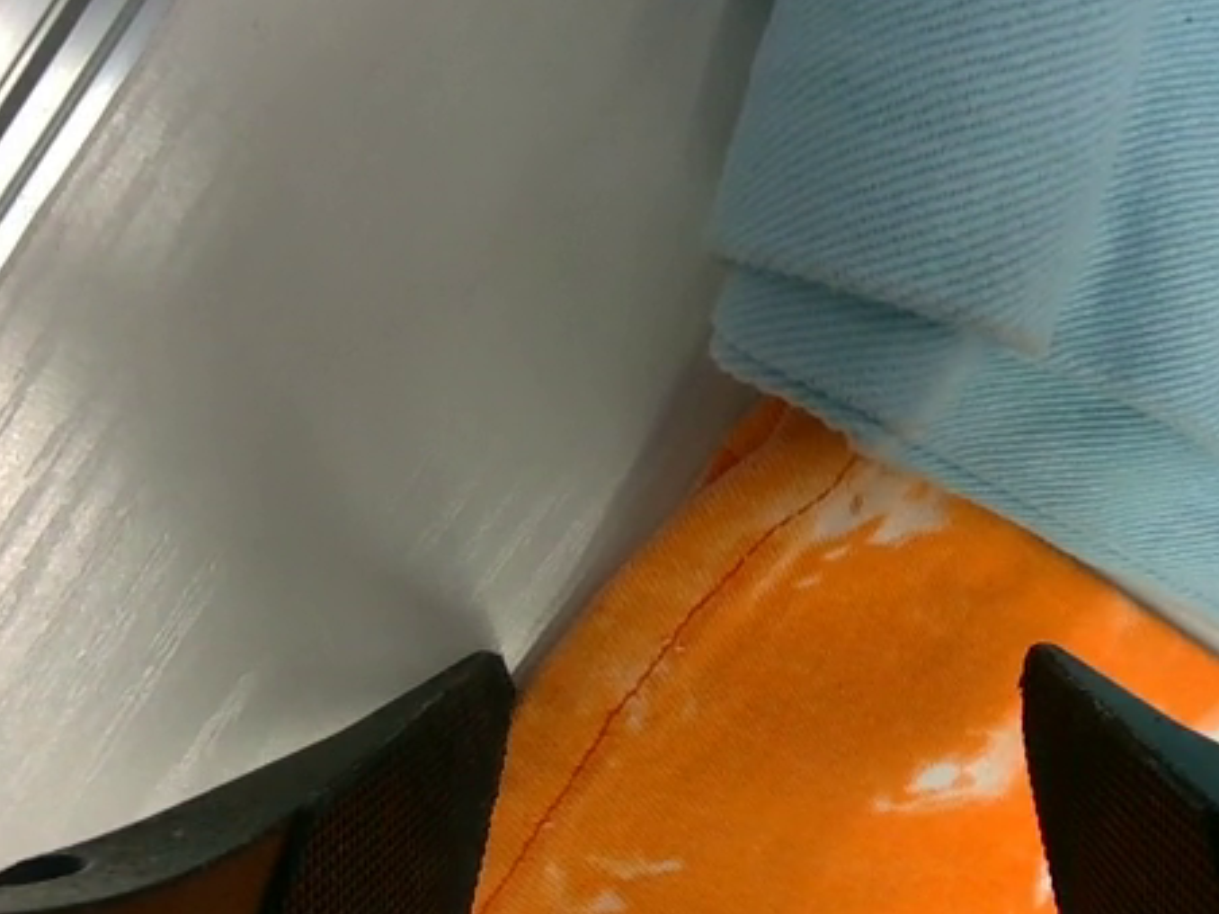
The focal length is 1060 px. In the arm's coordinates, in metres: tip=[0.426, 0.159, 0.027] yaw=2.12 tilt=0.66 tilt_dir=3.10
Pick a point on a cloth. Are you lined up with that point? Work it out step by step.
Cloth: pixel (1171, 219)
Where the gripper would land if lowered vertically: (721, 638)
Error right in the picture: about 0.055 m
Error up in the picture: about 0.060 m
Picture right, in the arm's axes = (cos(yaw), sin(yaw)) = (cos(2.12), sin(2.12)) = (-0.522, 0.853)
Picture up, in the arm's axes = (-sin(yaw), cos(yaw)) = (-0.853, -0.522)
Move = error right * picture right + error up * picture up = 0.055 * (-0.522, 0.853) + 0.060 * (-0.853, -0.522) = (-0.080, 0.016) m
New position = tip + move = (0.426, 0.159) + (-0.080, 0.016) = (0.346, 0.175) m
Length of the move = sqrt((-0.080)^2 + 0.016^2) = 0.082 m
Lined up (within 0.02 m)? 0.082 >= 0.02, so no
